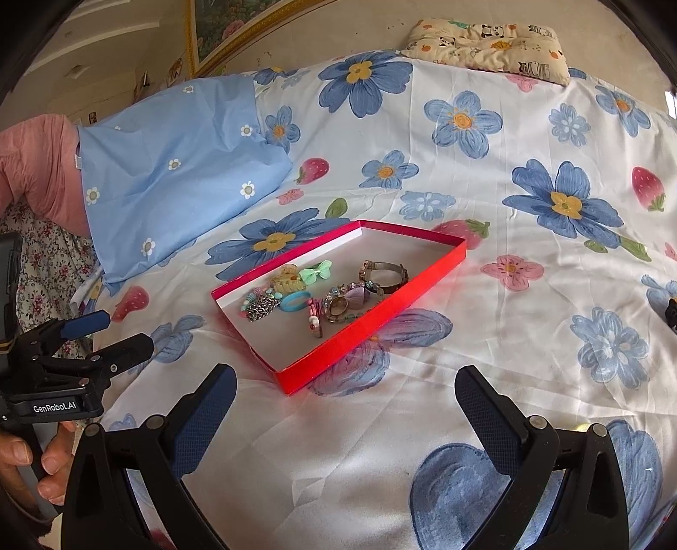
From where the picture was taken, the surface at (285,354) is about 23.8 cm away.
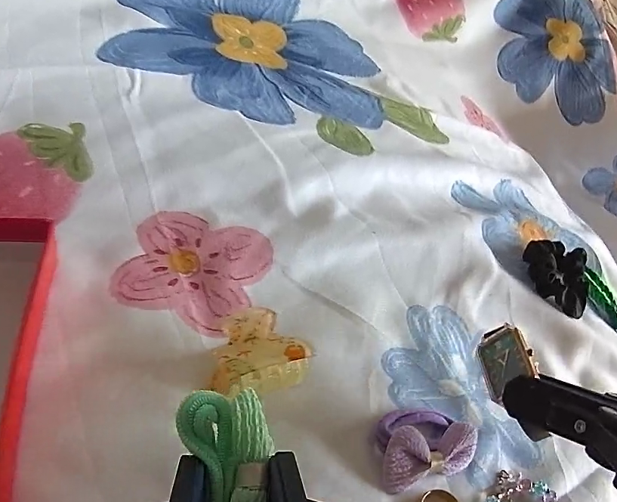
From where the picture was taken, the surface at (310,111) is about 39.8 cm away.
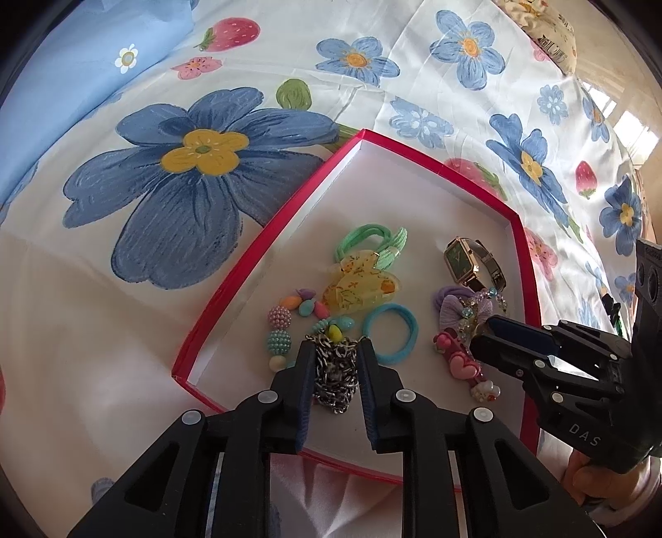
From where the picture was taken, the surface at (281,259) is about 16.1 cm away.
